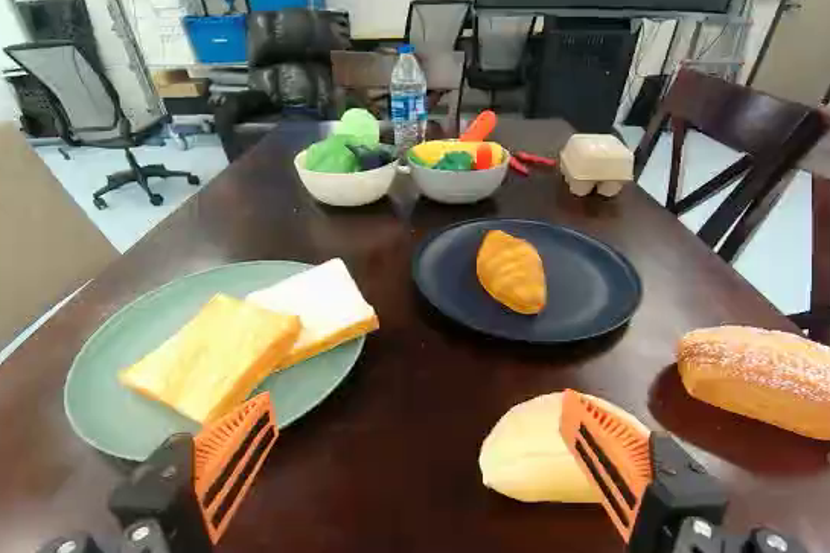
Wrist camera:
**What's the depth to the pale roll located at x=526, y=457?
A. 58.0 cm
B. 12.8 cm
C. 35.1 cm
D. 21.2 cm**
D

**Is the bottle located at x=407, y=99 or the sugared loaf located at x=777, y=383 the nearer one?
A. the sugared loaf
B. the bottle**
A

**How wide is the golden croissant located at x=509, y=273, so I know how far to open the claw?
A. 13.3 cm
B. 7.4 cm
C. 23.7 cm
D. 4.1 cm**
B

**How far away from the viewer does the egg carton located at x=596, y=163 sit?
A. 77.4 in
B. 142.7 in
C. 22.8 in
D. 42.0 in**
C

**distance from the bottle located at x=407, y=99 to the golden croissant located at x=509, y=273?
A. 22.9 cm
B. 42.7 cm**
B

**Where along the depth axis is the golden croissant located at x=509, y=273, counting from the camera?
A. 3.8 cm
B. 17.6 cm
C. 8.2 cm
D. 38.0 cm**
D

